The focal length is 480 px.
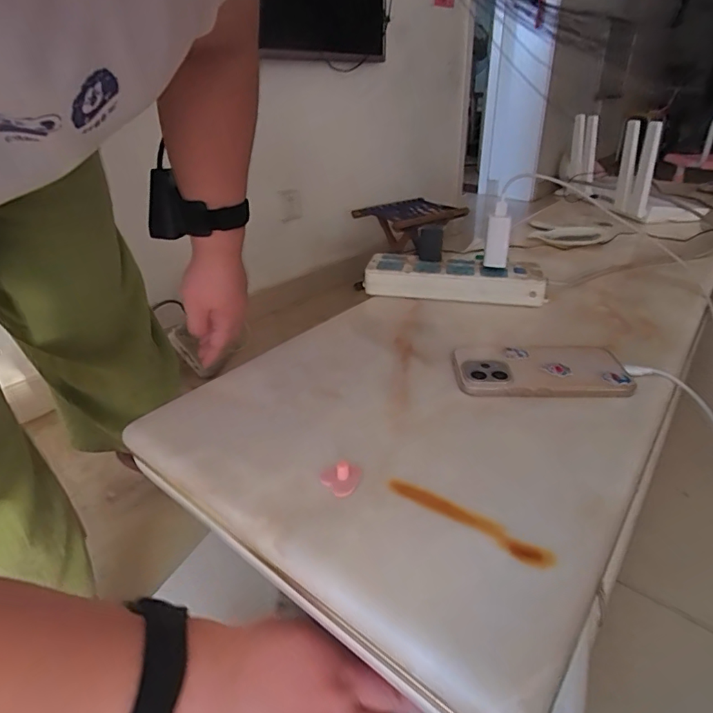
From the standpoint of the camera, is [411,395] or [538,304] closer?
[411,395]

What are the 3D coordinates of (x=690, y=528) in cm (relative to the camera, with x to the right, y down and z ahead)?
(61.6, 31.7, 86.8)

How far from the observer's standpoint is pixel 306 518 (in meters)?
0.316

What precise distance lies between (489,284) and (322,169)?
1.468m

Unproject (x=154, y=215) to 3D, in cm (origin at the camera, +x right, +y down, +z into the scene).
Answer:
(-20.5, -14.3, 48.7)

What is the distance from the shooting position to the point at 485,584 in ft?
0.890

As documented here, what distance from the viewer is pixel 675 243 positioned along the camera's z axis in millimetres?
817

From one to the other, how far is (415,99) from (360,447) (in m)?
1.962

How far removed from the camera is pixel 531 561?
28.2cm

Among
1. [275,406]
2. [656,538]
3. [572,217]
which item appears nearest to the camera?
[275,406]

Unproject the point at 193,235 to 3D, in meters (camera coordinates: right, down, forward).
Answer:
(-0.163, -0.121, 0.480)

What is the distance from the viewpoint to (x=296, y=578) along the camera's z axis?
293 millimetres

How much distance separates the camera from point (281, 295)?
191.1cm

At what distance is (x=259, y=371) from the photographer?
0.471 m

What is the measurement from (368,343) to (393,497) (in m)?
0.226

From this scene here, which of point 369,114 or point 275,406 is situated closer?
point 275,406

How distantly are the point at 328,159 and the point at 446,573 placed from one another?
1.847 meters

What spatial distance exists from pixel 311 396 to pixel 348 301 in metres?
1.551

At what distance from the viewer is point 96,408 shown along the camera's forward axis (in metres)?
0.755

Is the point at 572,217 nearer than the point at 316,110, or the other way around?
the point at 572,217

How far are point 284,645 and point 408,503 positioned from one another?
0.120 meters

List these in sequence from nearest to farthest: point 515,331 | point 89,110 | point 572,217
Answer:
point 89,110 < point 515,331 < point 572,217

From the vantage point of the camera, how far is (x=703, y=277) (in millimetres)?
658
